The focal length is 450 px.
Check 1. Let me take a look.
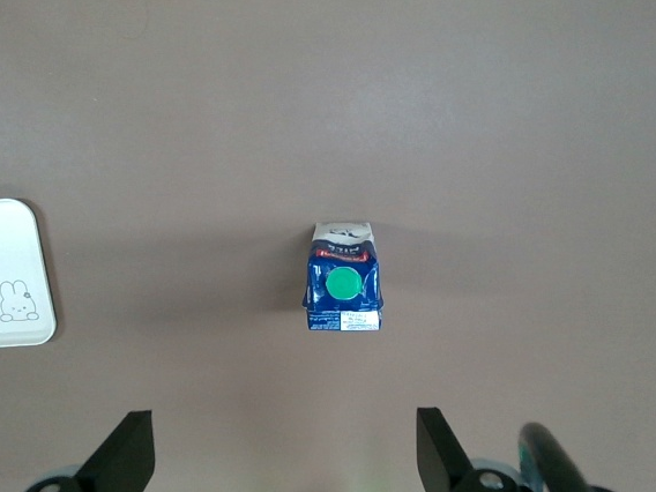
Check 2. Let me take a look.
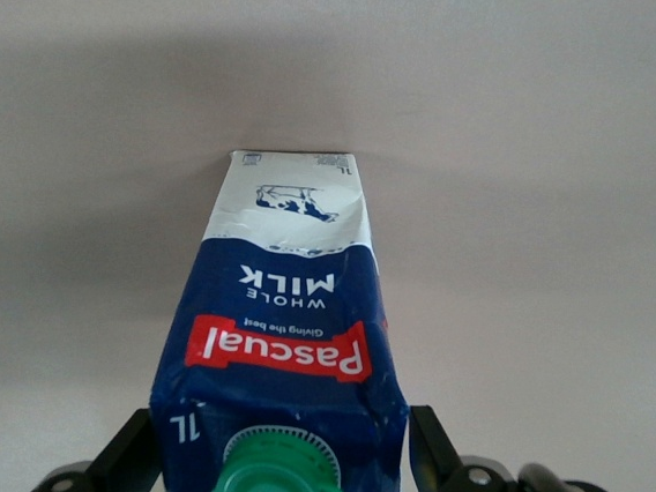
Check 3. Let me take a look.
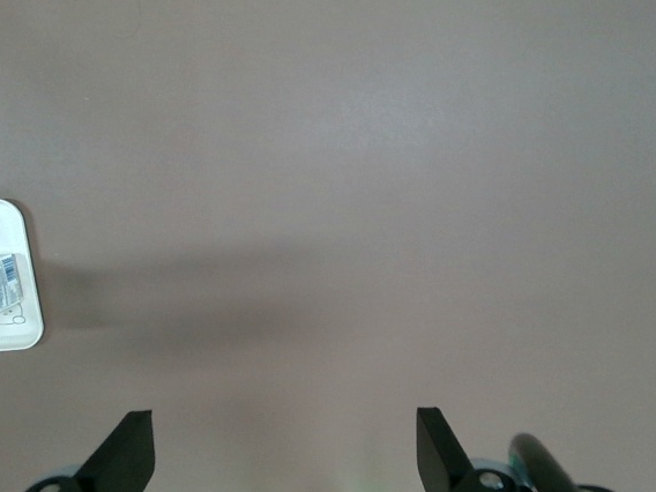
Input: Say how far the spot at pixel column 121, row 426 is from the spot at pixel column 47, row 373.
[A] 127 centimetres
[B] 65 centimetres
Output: B
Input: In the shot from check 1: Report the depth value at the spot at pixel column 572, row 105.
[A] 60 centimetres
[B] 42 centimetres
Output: A
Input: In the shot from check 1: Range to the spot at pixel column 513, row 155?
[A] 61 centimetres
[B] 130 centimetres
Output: A
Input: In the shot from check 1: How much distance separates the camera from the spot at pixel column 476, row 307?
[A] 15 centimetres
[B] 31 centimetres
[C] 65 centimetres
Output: C
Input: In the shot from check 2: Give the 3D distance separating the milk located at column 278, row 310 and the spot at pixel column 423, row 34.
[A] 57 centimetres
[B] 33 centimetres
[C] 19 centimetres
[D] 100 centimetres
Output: C
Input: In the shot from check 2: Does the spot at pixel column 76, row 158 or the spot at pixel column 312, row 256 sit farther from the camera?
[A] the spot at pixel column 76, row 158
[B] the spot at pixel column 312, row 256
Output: A
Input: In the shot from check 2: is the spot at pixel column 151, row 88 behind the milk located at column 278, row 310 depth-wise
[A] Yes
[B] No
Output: A
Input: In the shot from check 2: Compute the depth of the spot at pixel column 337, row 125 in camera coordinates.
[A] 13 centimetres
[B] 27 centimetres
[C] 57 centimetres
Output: B
